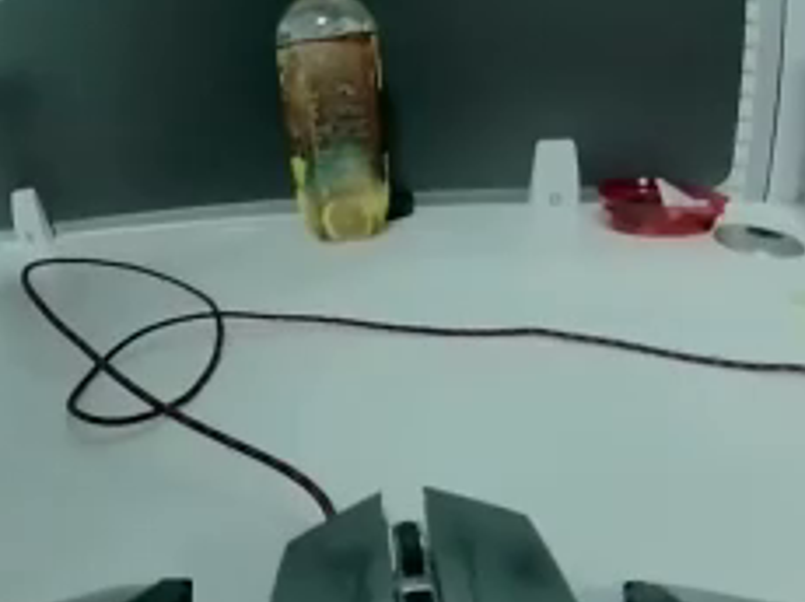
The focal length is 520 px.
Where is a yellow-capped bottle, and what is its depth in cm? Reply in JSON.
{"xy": [330, 99], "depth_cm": 34.6}
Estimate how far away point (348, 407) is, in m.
0.208
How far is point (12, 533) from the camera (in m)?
0.152
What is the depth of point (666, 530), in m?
0.140
